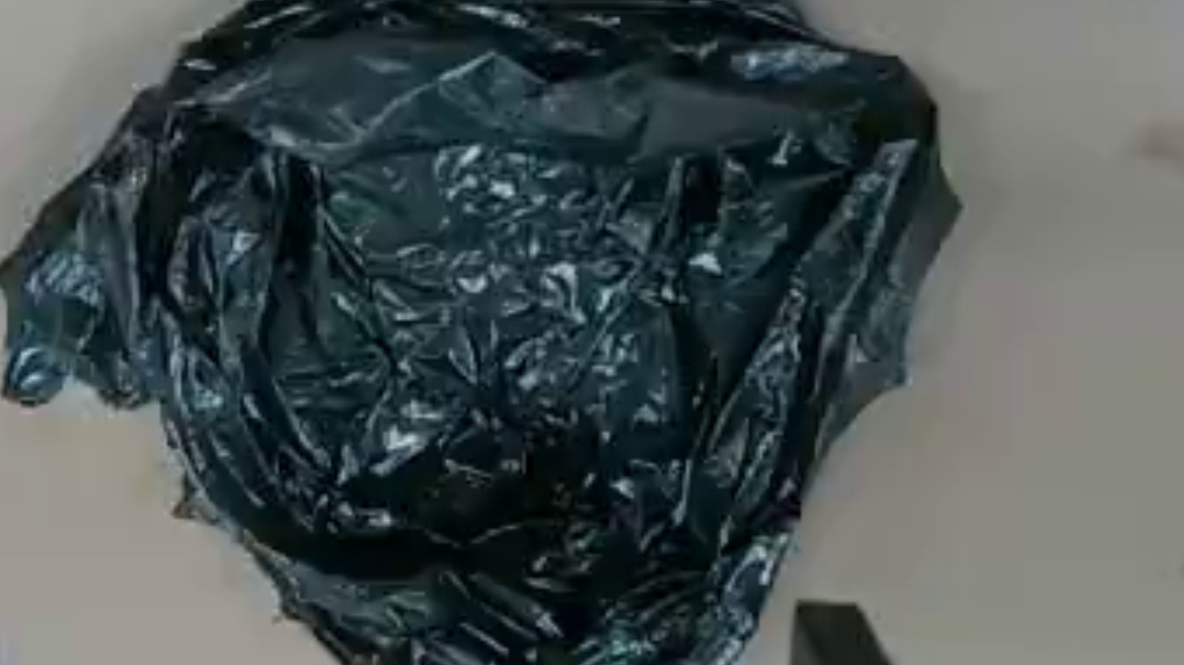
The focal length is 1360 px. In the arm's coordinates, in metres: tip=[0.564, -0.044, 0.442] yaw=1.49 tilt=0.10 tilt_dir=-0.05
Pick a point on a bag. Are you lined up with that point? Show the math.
Bag: at (503, 238)
Where the gripper would land: (461, 127)
Offset right in the image ≈ 0.016 m
Offset up in the image ≈ -0.073 m
Image right, in the arm's axes = (cos(yaw), sin(yaw)) = (cos(1.49), sin(1.49)) = (0.081, 0.997)
Image up, in the arm's axes = (-sin(yaw), cos(yaw)) = (-0.997, 0.081)
Move = offset right × image right + offset up × image up = 0.016 × (0.081, 0.997) + (-0.073) × (-0.997, 0.081) = (0.074, 0.010) m
New position = tip + move = (0.564, -0.044) + (0.074, 0.010) = (0.638, -0.034) m
Length of the move = √(0.074² + 0.010²) = 0.075 m
Lined up (within 0.02 m)? 0.075 ≥ 0.02, so no
